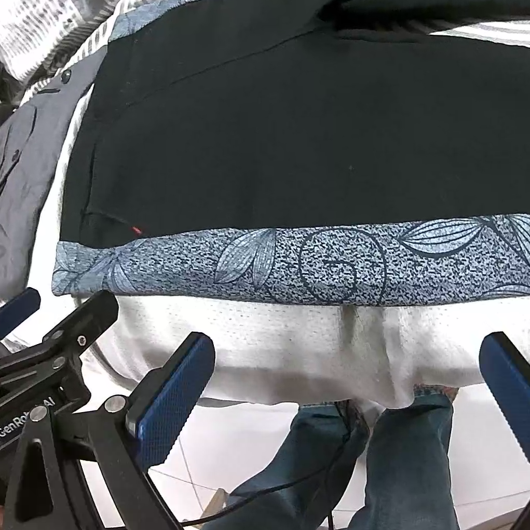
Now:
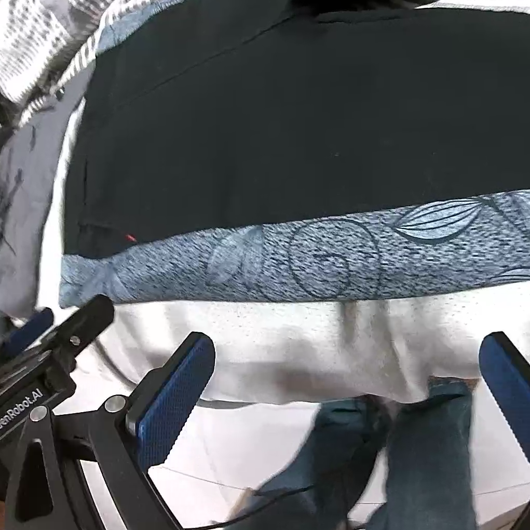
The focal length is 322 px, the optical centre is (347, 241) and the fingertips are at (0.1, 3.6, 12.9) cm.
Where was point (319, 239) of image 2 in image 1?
[330, 246]
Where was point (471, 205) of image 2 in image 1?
[472, 224]
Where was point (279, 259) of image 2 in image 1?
[290, 262]
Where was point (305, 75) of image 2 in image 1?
[324, 88]
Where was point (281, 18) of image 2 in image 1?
[304, 30]
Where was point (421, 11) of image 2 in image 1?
[438, 38]
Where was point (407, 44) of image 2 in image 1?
[422, 69]
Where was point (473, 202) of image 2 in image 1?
[474, 222]
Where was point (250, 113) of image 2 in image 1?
[268, 120]
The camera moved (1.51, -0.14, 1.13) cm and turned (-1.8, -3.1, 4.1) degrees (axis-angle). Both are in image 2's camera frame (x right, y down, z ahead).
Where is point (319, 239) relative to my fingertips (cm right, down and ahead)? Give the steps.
In image 1: (330, 246)
Lens distortion: small
With the camera's turn undone = (330, 246) rotated by (1.8, 3.1, -4.1) degrees = (347, 236)
Shift in x = 347 - 319 = 28 px
Pixels from centre = 347 - 347 = 0 px
Depth = (focal length * move right - pixels from centre * move ahead) / shift = (322 * 1.51 - 0 * 1.13) / 28 = (486.22 - 0) / 28 = 486.22 / 28 = 17.4 cm
Right of the camera = (x - centre x) * depth / focal length = (319 - 347) * 17.4 / 322 = -1.5 cm
Down from the camera = (y - centre y) * depth / focal length = (239 - 241) * 17.4 / 322 = -0.1 cm
From the fingertips = (right, down, depth) - fingertips = (-1.5, -0.1, 17.4) - (0.1, 3.6, 12.9) = (-1.6, -3.7, 4.5) cm
Would the fingertips close on that exact spot? no
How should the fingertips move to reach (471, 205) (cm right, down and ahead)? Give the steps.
In image 1: (472, 224)
Lens distortion: small
With the camera's turn undone = (472, 224) rotated by (1.8, 3.1, -4.1) degrees = (491, 204)
Shift in x = 491 - 471 = 20 px
Pixels from centre = 491 - 347 = 144 px
Depth = (focal length * move right - pixels from centre * move ahead) / shift = (322 * 1.51 - 144 * 1.13) / 20 = (486.22 - 162.72) / 20 = 323.5 / 20 = 16.2 cm
Right of the camera ~ 6.5 cm
Down from the camera ~ -1.9 cm
From the fingertips = (right, down, depth) - fingertips = (6.5, -1.9, 16.2) - (0.1, 3.6, 12.9) = (6.4, -5.5, 3.3) cm
Would the fingertips close on that exact spot? no
